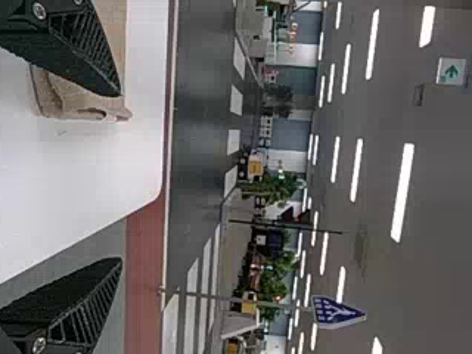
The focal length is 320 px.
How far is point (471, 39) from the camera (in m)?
2.896
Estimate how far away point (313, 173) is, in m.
12.991
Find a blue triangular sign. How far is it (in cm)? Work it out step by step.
Position in the image: (335, 314)
Opposite edges: (314, 311), (363, 311)
Span in pixels = 363 - 314 = 49 px
Physical span ≈ 47.2 cm
Distance = focal length × physical span / span in pixels = 320 × 47.2 / 49 = 308.2 cm
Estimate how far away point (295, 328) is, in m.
12.376
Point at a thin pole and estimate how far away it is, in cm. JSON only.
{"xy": [285, 306], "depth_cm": 310.1}
